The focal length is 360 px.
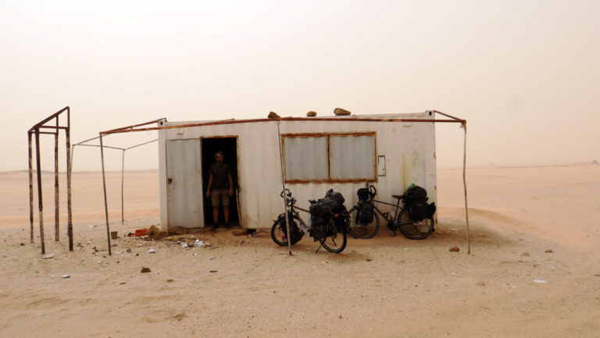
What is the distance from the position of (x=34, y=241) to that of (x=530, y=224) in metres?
13.2

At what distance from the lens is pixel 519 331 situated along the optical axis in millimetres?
3510

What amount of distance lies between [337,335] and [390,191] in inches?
207

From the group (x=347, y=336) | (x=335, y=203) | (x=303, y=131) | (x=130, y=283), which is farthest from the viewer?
(x=303, y=131)

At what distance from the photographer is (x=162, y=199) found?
345 inches

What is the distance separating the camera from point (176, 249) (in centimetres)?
750

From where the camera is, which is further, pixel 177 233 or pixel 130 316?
pixel 177 233

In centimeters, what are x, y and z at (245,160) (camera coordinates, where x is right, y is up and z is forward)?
(-128, 19, 857)

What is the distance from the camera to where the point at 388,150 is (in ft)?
27.2

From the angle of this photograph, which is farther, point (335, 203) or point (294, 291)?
point (335, 203)

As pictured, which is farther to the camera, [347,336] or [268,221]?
[268,221]

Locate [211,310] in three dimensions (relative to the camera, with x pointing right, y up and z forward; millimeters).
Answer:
(-1018, -1619, 4180)

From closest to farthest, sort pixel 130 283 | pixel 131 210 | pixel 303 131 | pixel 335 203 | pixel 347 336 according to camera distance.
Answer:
pixel 347 336
pixel 130 283
pixel 335 203
pixel 303 131
pixel 131 210

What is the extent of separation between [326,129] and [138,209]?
12.0m

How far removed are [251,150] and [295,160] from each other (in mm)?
1078

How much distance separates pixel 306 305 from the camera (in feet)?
14.0

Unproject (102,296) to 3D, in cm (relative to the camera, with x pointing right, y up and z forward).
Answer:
(-258, -166, 476)

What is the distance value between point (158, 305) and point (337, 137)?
5.35 metres

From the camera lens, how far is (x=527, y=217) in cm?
1163

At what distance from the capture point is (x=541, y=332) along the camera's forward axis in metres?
3.47

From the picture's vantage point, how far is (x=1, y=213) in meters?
16.6

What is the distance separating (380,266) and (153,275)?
3629 mm

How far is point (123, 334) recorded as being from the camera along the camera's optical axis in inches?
141
